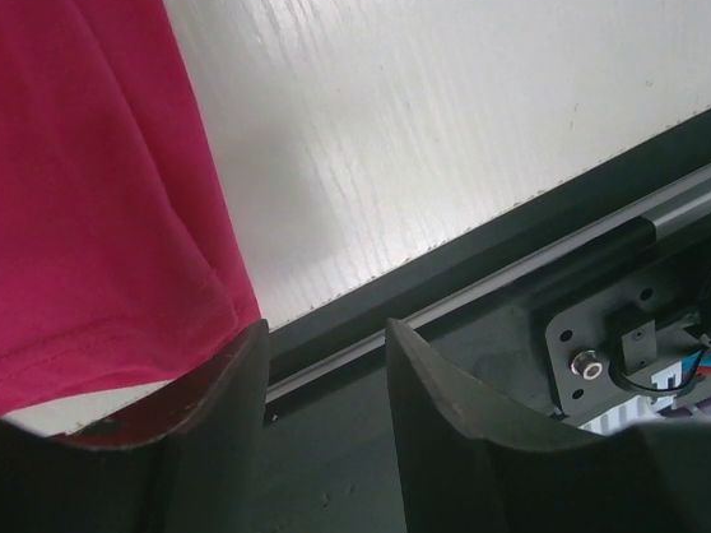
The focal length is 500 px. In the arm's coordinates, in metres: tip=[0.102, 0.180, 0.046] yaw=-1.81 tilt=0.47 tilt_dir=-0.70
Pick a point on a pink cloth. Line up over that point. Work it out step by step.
Pink cloth: pixel (84, 272)
Spot straight below the gripper: (306, 279)
Error right in the image ≈ -0.068 m
Error up in the image ≈ 0.018 m
Image right, in the arm's axes = (cos(yaw), sin(yaw)) = (cos(-1.81), sin(-1.81)) = (-0.237, -0.972)
Image up, in the arm's axes = (-sin(yaw), cos(yaw)) = (0.972, -0.237)
Move = error right * image right + error up * image up = -0.068 * (-0.237, -0.972) + 0.018 * (0.972, -0.237) = (0.034, 0.062) m
New position = tip + move = (0.102, 0.180) + (0.034, 0.062) = (0.136, 0.242) m
Length of the move = sqrt(0.034^2 + 0.062^2) = 0.071 m
Lined up before moving (within 0.02 m)? 0.071 >= 0.02, so no
